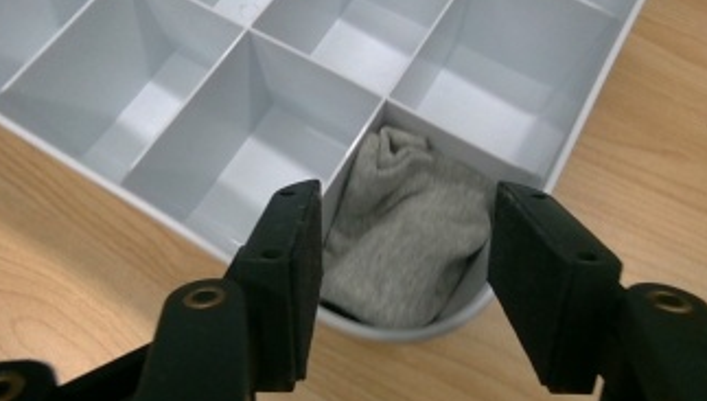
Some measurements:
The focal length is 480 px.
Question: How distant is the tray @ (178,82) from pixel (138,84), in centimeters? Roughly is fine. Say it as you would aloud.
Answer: two centimetres

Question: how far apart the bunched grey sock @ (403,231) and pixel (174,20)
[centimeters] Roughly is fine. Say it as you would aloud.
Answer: fourteen centimetres

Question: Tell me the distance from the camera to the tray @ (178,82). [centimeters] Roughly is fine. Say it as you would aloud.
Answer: twenty-four centimetres

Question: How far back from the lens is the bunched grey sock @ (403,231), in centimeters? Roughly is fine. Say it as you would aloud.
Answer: seventeen centimetres

